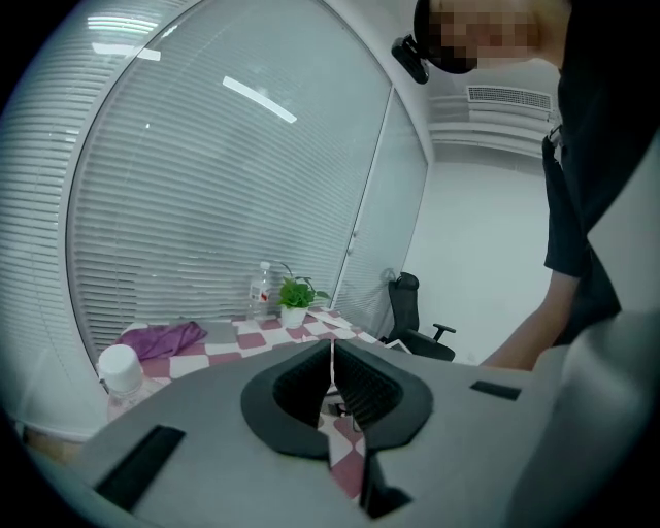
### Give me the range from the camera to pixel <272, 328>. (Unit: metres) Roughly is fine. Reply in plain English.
Along the camera's viewing axis, pixel <272, 328> is 0.5 metres out.

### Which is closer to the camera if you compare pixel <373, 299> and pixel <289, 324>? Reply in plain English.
Depth-wise, of pixel <373, 299> and pixel <289, 324>, the nearer is pixel <289, 324>.

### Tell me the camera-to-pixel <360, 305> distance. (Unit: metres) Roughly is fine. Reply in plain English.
Measured from the camera, pixel <360, 305> is 1.2 metres away.

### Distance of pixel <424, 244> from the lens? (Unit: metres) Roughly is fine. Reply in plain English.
Looking through the camera, pixel <424, 244> is about 1.7 metres away.

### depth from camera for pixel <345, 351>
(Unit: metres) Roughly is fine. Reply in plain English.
From the lens, pixel <345, 351> is about 0.1 metres away.

